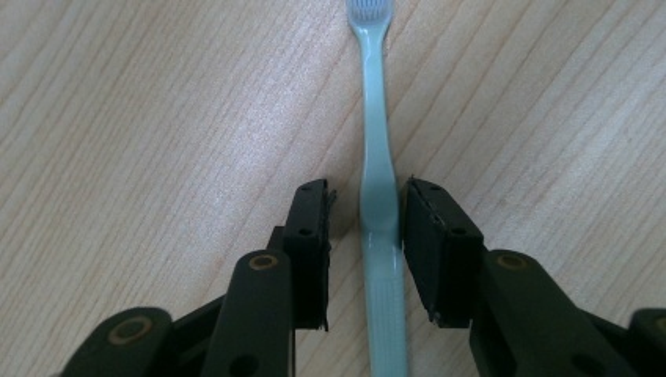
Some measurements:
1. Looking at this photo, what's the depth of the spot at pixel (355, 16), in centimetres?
9.5 cm
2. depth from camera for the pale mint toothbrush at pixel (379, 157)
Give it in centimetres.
10.4 cm
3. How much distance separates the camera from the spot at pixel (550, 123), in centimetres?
10.1 cm
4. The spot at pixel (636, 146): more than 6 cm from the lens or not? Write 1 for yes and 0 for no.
1
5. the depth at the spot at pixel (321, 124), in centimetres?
10.5 cm
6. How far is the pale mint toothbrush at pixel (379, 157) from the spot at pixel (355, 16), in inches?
1.6 in
